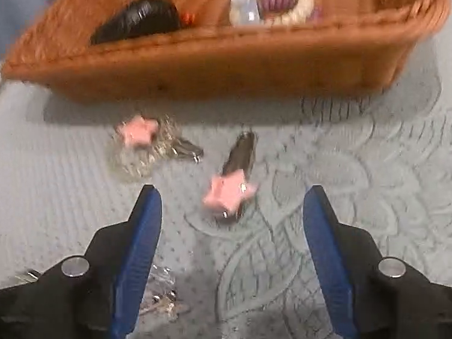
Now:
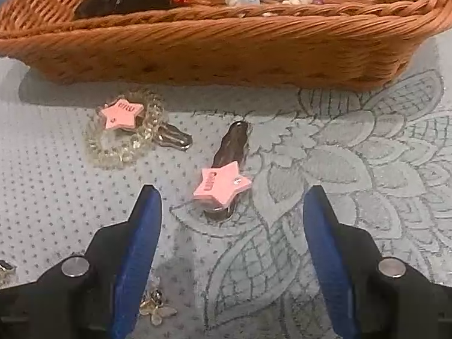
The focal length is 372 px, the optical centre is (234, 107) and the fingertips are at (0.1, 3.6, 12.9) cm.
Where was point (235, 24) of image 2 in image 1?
[234, 44]
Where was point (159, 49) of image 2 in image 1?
[169, 69]
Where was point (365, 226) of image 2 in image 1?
[363, 225]
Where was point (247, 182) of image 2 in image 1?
[253, 188]
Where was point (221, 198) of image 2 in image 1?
[228, 204]
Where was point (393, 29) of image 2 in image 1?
[381, 38]
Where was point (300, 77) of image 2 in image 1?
[301, 88]
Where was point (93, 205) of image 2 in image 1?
[115, 215]
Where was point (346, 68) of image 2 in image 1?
[343, 76]
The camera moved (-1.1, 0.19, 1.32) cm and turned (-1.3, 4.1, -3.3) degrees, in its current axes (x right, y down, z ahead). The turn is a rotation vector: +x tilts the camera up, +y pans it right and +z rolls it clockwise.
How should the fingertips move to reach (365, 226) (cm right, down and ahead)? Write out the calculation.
Same point in image 1: (363, 225)
Lens distortion: significant, but it mostly cancels in the depth
Without the rotation = (363, 225) rotated by (1.3, -4.1, 3.3) degrees = (327, 220)
Shift in x = 327 − 365 = -38 px
Pixels from centre = 327 − 234 = 93 px
Depth = (focal length × move right − pixels from centre × move ahead) ÷ shift = (372 × (-1.1) − 93 × 1.32) ÷ (-38) = (-409.2 − 122.76) ÷ (-38) = -531.96 ÷ (-38) = 14.0 cm
Right of the camera ≈ 5.3 cm
Down from the camera ≈ 4.9 cm
Offset = (right, down, depth) − fingertips = (5.3, 4.9, 14.0) − (0.1, 3.6, 12.9) = (5.2, 1.3, 1.1) cm
Is that point where the fingertips would close? no
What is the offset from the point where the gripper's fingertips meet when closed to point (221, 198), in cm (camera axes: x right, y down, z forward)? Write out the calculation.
Same point in image 1: (228, 204)
Lens distortion: small
Without the rotation = (228, 204) rotated by (1.3, -4.1, 3.3) degrees = (196, 194)
Shift in x = 196 − 221 = -25 px
Pixels from centre = 196 − 234 = -38 px
Depth = (focal length × move right − pixels from centre × move ahead) ÷ shift = (372 × (-1.1) − (-38) × 1.32) ÷ (-25) = (-409.2 − (-50.16)) ÷ (-25) = -359.04 ÷ (-25) = 14.4 cm
Right of the camera = (x − centre x) × depth ÷ focal length = (221 − 234) × 14.4 ÷ 372 = -0.5 cm
Down from the camera = (y − centre y) × depth ÷ focal length = (198 − 107) × 14.4 ÷ 372 = 3.5 cm
Offset = (right, down, depth) − fingertips = (-0.5, 3.5, 14.4) − (0.1, 3.6, 12.9) = (-0.6, -0.1, 1.5) cm
Is that point where the fingertips would close? maybe
